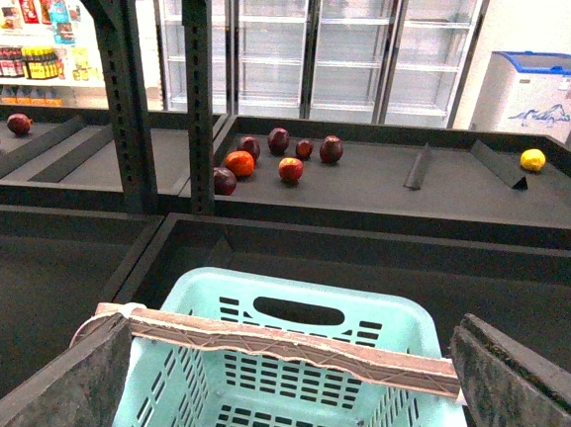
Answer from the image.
Distance from the fingertips to the basket at (196, 291): 14.3 inches.
